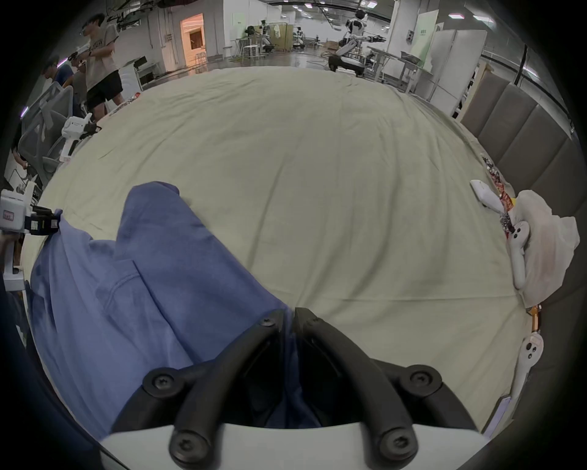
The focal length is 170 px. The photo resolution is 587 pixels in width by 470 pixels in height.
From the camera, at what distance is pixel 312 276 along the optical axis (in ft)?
0.389

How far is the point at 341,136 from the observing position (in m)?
0.200

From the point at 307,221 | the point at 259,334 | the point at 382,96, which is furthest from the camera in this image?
the point at 382,96

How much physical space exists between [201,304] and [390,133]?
1.087 feet

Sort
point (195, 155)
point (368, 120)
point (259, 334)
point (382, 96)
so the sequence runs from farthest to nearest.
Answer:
point (382, 96) → point (368, 120) → point (195, 155) → point (259, 334)

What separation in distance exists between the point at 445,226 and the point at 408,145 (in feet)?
0.492

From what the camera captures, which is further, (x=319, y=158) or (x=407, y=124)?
(x=407, y=124)

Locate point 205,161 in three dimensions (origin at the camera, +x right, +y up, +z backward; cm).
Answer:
(-9.9, 8.3, -16.7)

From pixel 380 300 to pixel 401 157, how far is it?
0.635 feet

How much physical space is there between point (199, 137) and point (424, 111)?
59.9 cm

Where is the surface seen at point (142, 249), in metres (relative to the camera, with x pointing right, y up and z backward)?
(-0.130, -0.012, -0.112)

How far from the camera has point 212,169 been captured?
0.161 meters

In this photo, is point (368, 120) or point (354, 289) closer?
point (354, 289)

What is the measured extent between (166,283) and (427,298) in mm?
209

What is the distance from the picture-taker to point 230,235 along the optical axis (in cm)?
12.9

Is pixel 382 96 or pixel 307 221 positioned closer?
pixel 307 221

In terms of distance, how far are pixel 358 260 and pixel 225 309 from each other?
0.102 meters

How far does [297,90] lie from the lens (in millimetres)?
286

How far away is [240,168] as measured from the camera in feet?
0.533

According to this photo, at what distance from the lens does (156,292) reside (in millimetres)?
101

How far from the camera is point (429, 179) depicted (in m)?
0.178

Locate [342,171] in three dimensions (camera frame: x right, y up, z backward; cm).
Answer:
(5.0, 6.5, -16.7)

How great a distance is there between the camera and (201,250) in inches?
4.62
